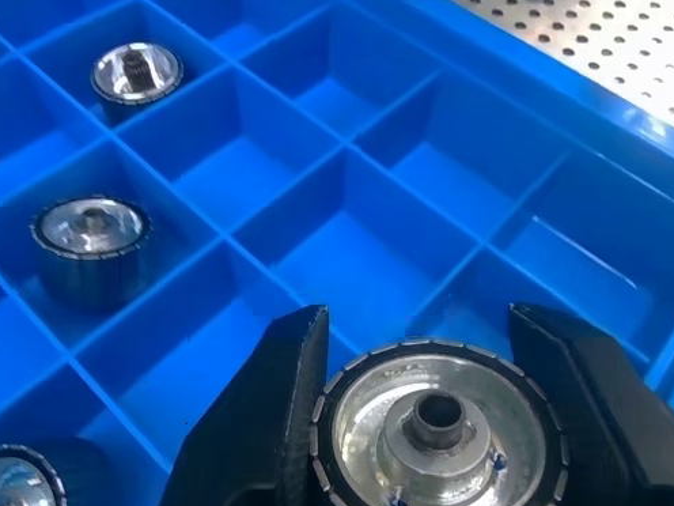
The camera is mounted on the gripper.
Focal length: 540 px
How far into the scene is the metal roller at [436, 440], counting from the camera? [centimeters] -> 7.0 centimeters
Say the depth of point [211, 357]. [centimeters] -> 16.7 centimeters
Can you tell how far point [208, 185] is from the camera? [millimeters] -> 206 millimeters
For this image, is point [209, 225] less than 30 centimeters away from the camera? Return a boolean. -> True
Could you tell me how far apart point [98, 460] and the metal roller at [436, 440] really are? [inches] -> 4.2 inches
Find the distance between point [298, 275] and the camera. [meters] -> 0.185 meters
